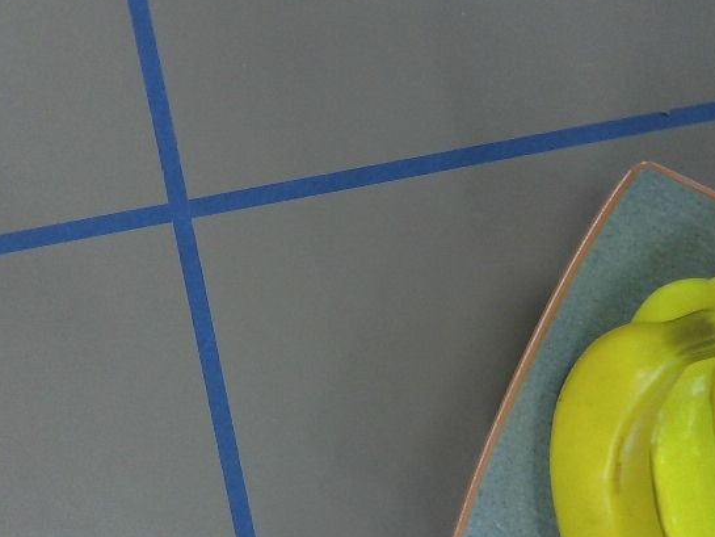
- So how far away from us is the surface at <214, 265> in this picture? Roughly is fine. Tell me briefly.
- The distance from the camera to the surface at <214, 265> is 32 cm.
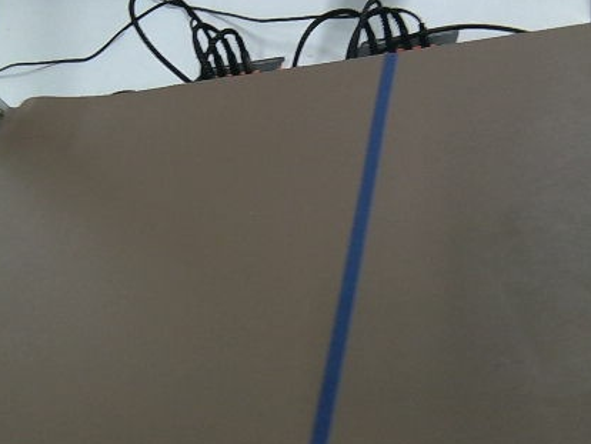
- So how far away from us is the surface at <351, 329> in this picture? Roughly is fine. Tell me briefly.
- The distance from the camera to the surface at <351, 329> is 39 cm.
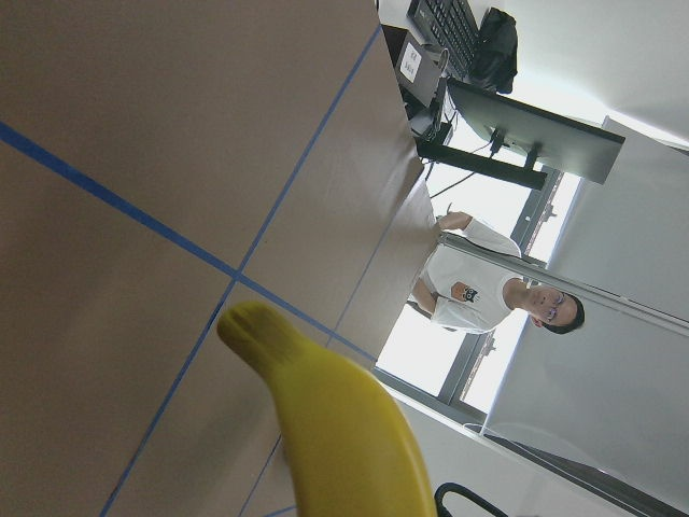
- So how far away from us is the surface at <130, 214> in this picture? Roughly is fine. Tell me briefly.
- The distance from the camera to the surface at <130, 214> is 44 cm.
